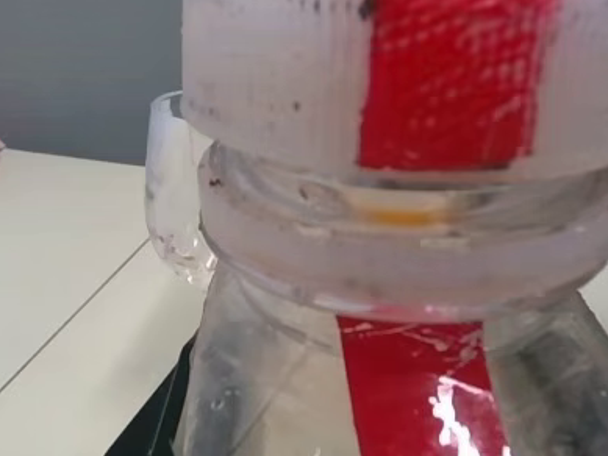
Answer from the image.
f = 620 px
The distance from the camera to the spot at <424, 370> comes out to 60 mm.
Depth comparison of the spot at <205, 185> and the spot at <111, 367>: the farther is the spot at <111, 367>.
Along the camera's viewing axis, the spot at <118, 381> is 357 mm out.
